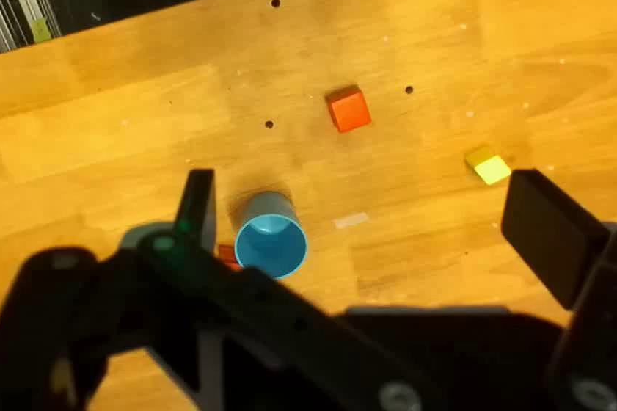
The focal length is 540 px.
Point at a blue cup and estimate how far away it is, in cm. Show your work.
Location: (273, 246)
Edge pixels: (239, 228), (307, 240)
Span in the image = sqrt((307 - 239)**2 + (240 - 228)**2) = 69 px
Physical span ~ 8.1 cm
Distance from the camera = focal length * physical span / span in the image = 540 * 8.1 / 69 = 63.4 cm
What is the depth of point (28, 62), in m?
0.58
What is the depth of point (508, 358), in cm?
8.5
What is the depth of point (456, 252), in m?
0.66
